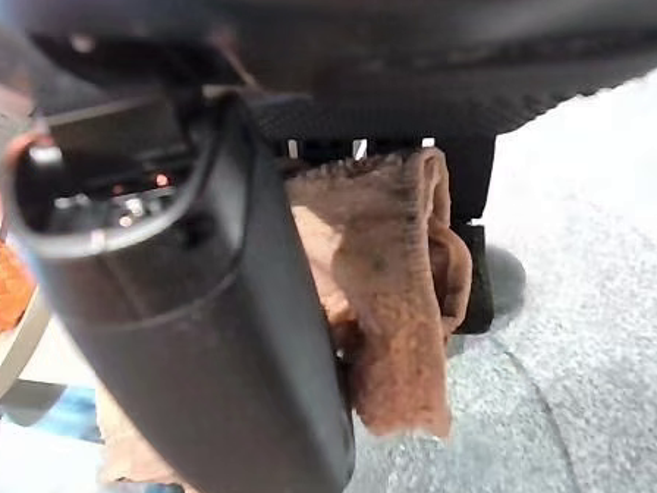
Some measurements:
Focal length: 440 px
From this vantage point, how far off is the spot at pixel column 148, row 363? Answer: about 6cm
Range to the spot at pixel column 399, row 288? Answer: about 9cm
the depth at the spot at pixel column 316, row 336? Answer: about 8cm
